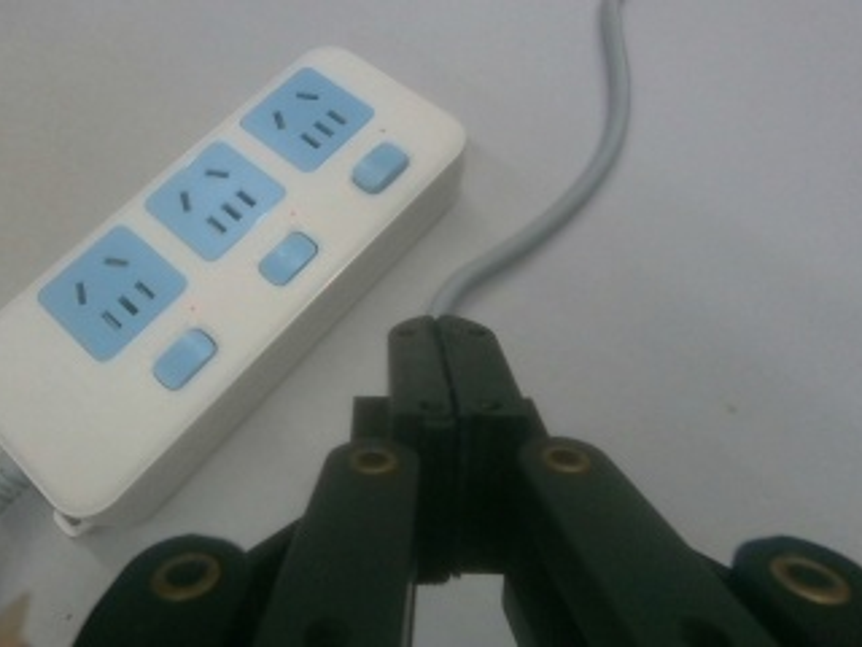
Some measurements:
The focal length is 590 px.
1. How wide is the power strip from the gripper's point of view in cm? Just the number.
7.2
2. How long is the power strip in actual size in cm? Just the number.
16.3
